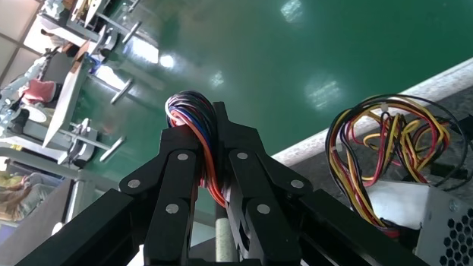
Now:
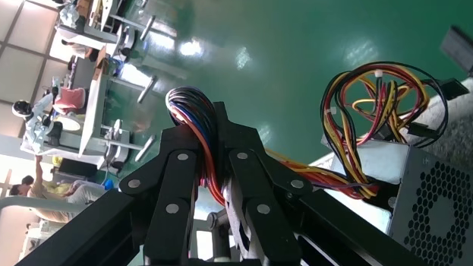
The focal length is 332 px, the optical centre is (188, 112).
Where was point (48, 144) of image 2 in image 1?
[10, 131]
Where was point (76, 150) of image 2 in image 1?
[39, 141]
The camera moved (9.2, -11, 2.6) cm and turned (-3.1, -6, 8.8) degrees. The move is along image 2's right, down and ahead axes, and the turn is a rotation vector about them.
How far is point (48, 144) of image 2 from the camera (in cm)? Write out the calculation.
In image 1: (10, 131)
Lens distortion: small
Without the rotation = (10, 131) rotated by (3.1, 6, -8.8) degrees = (56, 136)
Shift in x = 56 − 48 = 8 px, too small to triangulate
Estimated depth ≈ 447.9 cm
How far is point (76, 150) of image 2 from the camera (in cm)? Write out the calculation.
In image 1: (39, 141)
Lens distortion: small
Without the rotation = (39, 141) rotated by (3.1, 6, -8.8) degrees = (84, 141)
Shift in y = 141 − 150 = -9 px, too small to triangulate
Estimated depth ≈ 481.2 cm
